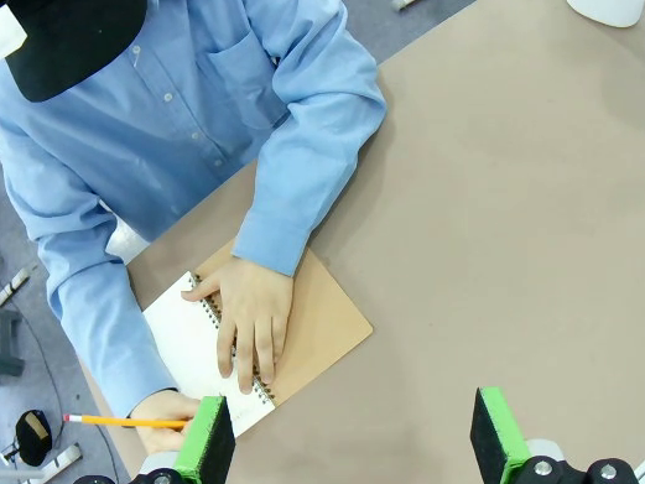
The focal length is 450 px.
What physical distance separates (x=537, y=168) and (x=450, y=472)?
1.170 ft

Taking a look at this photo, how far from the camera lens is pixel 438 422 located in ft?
1.393

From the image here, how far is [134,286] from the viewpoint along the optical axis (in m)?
0.596

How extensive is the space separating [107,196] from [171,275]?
145 mm

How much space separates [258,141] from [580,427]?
55.0 cm

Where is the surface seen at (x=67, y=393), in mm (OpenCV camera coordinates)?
(-1113, 642, 1648)

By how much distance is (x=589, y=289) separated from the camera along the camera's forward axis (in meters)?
0.423

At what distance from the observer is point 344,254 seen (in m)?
0.520

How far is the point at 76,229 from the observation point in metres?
0.529

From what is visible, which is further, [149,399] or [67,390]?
[67,390]

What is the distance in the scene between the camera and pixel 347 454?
1.441ft

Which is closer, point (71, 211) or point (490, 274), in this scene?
point (490, 274)

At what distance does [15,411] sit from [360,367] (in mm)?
2107

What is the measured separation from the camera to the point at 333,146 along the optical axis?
19.93 inches

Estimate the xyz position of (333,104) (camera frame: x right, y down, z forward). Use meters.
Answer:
(0.013, -0.162, 0.512)

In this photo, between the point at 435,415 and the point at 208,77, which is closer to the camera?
the point at 435,415

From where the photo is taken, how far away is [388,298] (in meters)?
0.487
